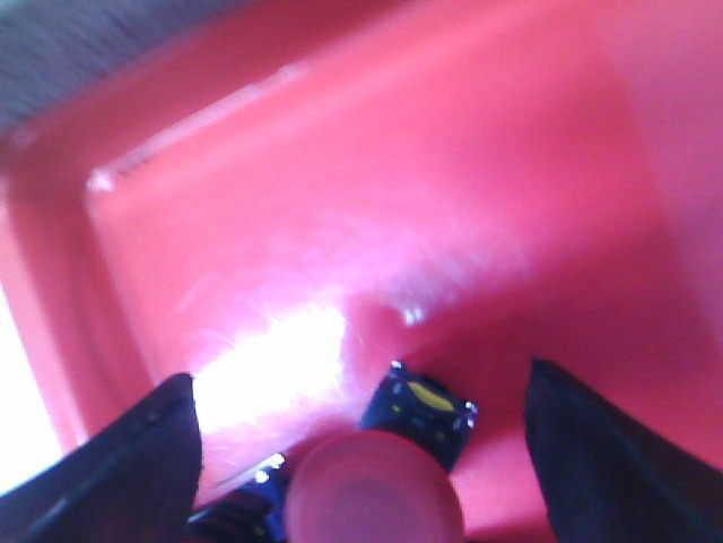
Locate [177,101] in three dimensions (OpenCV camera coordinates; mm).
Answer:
(-64, -54, 191)

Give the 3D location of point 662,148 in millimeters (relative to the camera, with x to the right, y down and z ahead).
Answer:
(92, -34, 173)

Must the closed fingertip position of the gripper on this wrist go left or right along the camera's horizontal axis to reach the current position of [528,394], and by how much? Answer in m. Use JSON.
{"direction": "right", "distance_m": 0.033}

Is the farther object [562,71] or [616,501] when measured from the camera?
[562,71]

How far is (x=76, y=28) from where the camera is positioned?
14.3 centimetres

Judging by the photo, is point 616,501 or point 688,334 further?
point 688,334

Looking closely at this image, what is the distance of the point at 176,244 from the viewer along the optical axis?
208 millimetres

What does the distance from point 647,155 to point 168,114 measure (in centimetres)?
16.0

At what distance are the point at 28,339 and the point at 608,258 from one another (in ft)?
0.631

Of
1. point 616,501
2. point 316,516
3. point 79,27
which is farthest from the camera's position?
point 79,27

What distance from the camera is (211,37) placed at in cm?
16.8

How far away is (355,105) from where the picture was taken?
19.3 cm

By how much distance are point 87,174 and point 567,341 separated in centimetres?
18.0

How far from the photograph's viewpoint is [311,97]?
0.639 ft

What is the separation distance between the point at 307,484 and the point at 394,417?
4.8 cm

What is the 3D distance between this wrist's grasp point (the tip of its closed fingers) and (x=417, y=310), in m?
0.075

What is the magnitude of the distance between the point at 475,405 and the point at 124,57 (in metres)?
0.152

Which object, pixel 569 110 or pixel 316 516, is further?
pixel 569 110

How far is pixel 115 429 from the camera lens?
9.1 centimetres

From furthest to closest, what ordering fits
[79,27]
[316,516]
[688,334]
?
1. [688,334]
2. [79,27]
3. [316,516]

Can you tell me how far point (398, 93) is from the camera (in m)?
0.191

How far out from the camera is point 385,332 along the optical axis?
191 mm

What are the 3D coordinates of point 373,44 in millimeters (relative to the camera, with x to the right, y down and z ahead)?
(3, -72, 188)

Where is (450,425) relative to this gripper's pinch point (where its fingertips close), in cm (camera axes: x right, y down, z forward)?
(2.3, 1.5, 3.9)

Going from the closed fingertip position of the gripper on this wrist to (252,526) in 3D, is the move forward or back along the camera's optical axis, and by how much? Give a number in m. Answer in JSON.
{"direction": "forward", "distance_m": 0.045}

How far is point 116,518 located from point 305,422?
119mm

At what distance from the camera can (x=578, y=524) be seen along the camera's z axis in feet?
0.309
